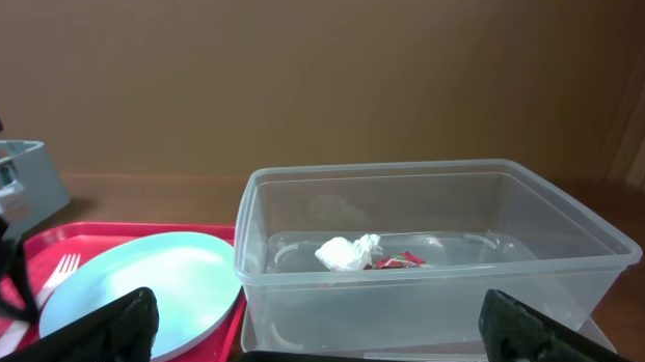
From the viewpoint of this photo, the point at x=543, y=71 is 532 millimeters away.
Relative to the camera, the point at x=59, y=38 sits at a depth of 541 millimeters.
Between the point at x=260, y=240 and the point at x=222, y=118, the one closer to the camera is the point at x=260, y=240.
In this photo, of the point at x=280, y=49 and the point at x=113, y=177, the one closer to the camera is the point at x=280, y=49.
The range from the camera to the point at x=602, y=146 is 582 millimeters.
